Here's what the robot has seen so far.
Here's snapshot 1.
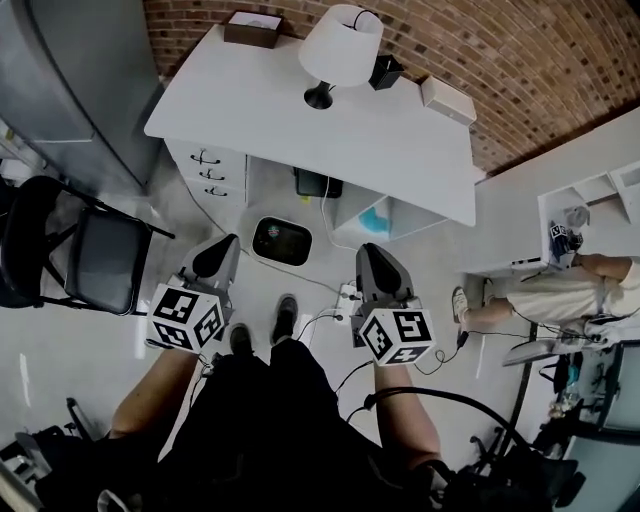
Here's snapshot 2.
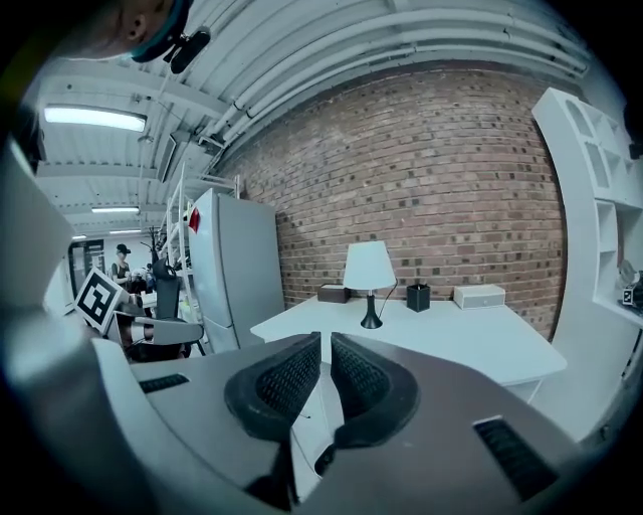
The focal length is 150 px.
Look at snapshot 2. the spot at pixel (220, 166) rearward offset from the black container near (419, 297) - 1211 millimeters
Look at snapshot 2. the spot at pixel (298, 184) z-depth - 1171 millimeters
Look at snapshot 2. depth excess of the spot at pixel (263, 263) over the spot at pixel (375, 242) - 554 millimeters
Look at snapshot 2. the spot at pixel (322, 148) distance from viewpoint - 1029 millimeters
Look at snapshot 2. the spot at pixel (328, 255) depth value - 1096 millimeters
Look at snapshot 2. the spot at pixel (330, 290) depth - 966 millimeters
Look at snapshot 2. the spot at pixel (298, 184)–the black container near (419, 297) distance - 1167 millimeters
